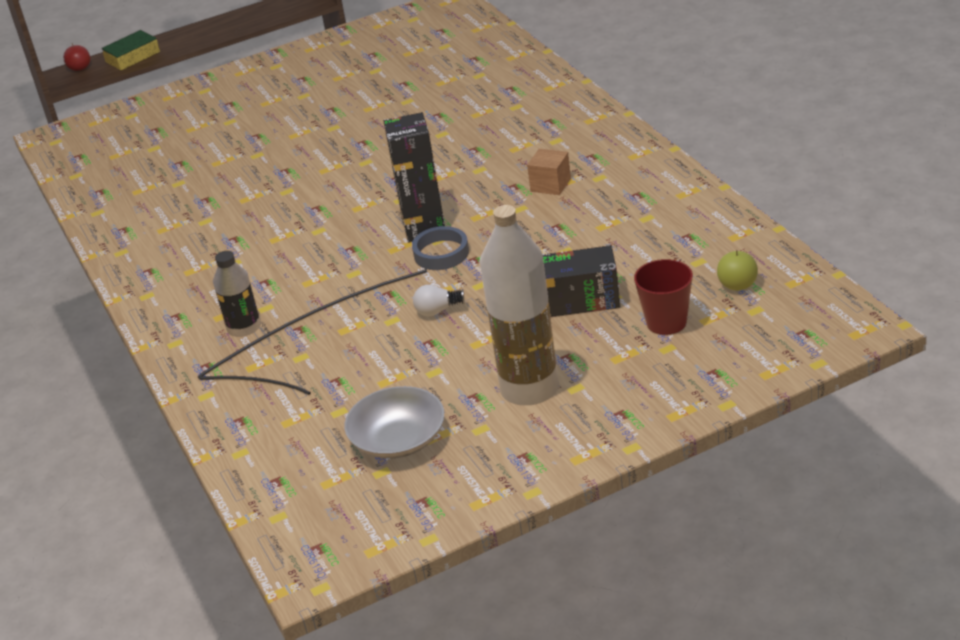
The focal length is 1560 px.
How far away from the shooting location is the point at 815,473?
120.20 inches

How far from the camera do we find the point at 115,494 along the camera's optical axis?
128.73 inches

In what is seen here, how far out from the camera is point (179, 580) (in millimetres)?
3045

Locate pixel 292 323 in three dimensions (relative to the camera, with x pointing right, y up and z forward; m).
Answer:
(-0.300, -0.006, 2.505)

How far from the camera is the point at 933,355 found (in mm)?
3286

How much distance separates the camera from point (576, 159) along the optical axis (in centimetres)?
279.3

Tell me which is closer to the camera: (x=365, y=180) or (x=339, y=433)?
(x=339, y=433)

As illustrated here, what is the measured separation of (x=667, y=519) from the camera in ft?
9.861

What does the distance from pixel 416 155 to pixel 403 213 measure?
0.366 ft

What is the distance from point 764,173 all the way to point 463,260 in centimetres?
154.8

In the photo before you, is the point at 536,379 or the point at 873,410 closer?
the point at 536,379

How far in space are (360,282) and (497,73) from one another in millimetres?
702

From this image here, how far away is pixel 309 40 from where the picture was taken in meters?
3.307

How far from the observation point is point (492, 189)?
9.021ft

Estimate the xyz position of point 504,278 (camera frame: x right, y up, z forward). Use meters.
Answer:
(0.034, 0.057, 2.138)

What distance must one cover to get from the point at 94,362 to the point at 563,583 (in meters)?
1.346

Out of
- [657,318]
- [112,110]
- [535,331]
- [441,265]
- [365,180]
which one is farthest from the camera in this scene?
[112,110]
